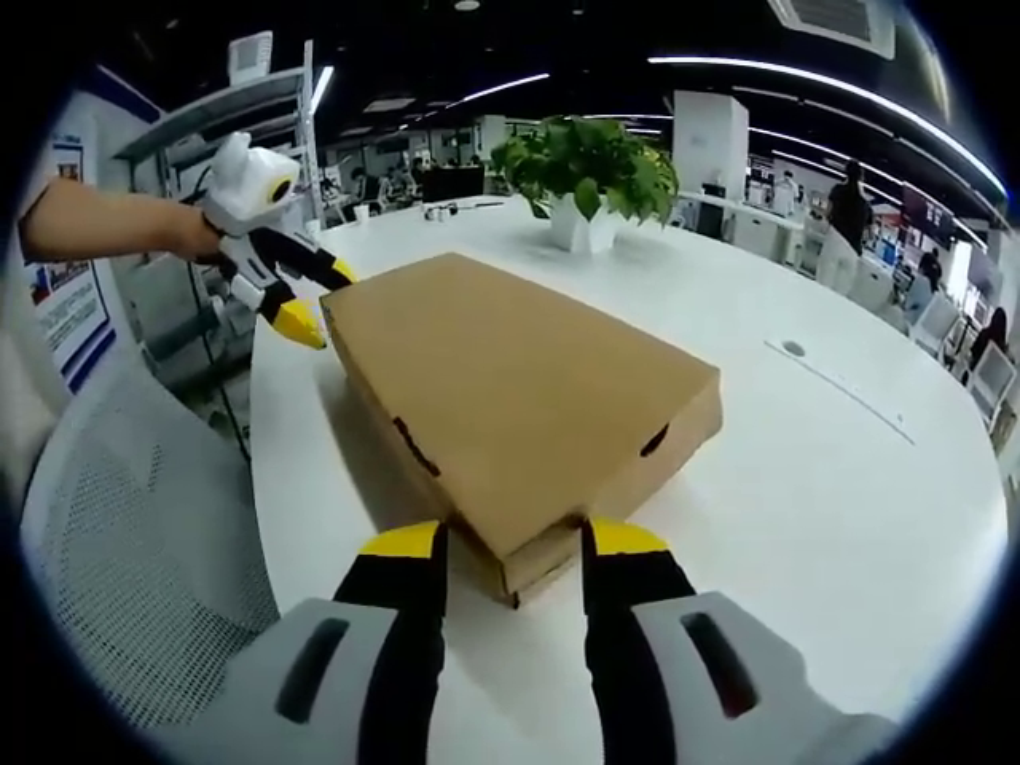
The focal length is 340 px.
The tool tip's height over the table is 7.0 centimeters.
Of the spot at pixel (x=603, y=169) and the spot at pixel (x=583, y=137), the spot at pixel (x=603, y=169) is lower.
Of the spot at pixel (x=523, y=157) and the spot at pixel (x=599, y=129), the spot at pixel (x=523, y=157) is lower.
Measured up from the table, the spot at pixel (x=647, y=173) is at 18.3 centimeters.
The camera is 19.1 centimeters above the table.
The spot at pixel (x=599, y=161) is 19.6 centimeters above the table.
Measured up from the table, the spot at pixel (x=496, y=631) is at 0.0 centimeters.
